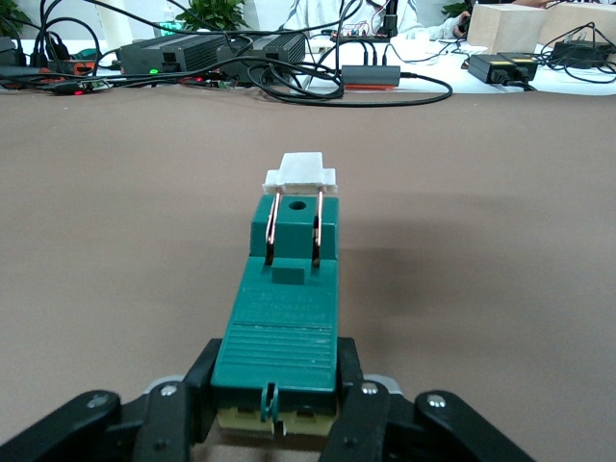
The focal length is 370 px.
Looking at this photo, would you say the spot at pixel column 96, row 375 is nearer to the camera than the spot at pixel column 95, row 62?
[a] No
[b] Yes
b

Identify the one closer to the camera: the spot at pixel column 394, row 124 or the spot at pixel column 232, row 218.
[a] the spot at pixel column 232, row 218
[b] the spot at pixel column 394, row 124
a

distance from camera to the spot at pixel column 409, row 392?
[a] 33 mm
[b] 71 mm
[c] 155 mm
c

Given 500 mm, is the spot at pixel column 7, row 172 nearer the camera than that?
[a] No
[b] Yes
b

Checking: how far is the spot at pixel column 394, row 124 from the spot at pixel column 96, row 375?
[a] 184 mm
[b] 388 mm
b

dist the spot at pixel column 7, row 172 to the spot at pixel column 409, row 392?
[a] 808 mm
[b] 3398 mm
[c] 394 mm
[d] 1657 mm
c

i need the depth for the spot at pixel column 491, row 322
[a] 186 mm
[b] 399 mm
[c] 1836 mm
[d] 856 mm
a

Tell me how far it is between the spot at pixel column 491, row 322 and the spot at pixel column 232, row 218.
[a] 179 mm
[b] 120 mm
a

